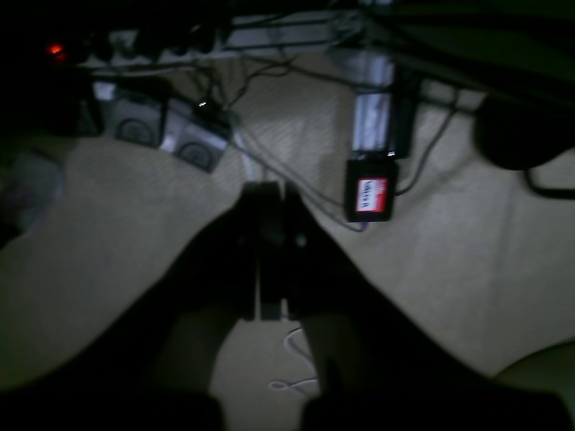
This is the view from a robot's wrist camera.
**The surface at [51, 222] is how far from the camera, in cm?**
72.5 cm

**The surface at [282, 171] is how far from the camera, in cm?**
68.9 cm

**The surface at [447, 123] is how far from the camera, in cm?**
64.0 cm

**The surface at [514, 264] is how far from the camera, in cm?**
81.2 cm

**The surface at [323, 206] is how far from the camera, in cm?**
73.4 cm

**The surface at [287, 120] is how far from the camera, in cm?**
63.6 cm

